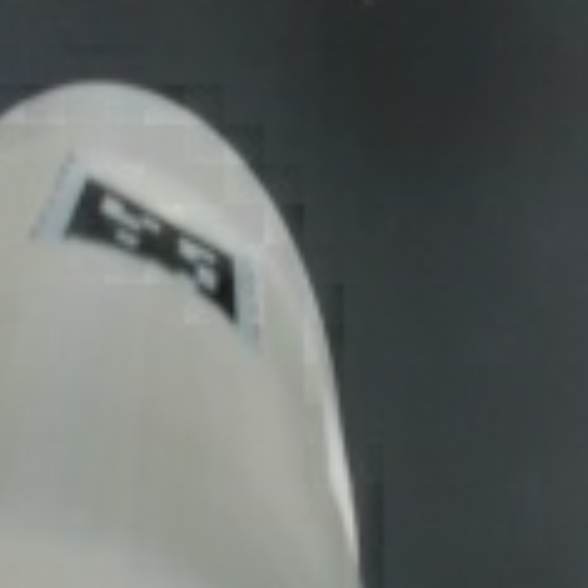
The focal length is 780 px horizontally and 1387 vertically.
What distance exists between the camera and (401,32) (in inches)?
8.87

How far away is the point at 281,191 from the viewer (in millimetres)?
229

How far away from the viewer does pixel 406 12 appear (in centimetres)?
22.5

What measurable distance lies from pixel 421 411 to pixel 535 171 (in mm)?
51

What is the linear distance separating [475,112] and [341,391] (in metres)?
0.06

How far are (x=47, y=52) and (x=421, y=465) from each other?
5.02 inches

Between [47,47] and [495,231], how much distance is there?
0.13 meters

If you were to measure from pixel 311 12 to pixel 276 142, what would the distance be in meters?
0.02

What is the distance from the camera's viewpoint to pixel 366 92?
22.7 cm

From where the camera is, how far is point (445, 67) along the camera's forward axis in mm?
226

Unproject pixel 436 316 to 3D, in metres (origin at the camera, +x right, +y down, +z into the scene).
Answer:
(0.042, 0.004, 0.230)

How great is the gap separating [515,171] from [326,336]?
0.200 feet

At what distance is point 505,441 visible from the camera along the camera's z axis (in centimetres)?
23.1

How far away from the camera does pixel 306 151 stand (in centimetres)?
22.8

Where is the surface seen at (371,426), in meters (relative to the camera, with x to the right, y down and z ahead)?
(0.023, 0.022, 0.232)

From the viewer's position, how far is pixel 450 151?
0.745 feet

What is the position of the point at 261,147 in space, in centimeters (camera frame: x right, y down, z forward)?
(-0.9, -2.4, 22.8)

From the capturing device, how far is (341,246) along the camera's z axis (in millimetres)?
229
